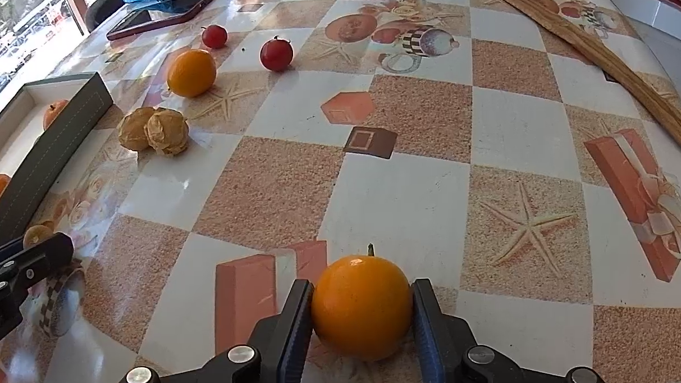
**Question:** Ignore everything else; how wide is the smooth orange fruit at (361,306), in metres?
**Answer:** 0.033 metres

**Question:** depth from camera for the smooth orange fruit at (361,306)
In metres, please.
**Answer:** 0.097 metres

